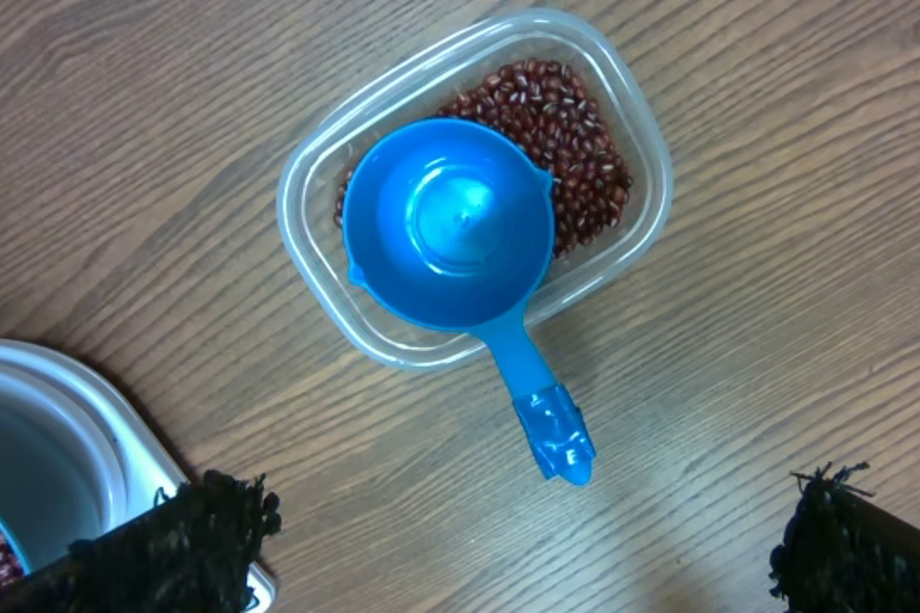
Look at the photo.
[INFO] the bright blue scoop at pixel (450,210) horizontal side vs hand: left
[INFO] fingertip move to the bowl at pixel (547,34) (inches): right: 0.2; up: 3.1; forward: 6.8
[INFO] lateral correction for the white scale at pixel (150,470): left
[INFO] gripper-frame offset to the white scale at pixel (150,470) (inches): left: 8.3; down: 5.5; forward: 6.4
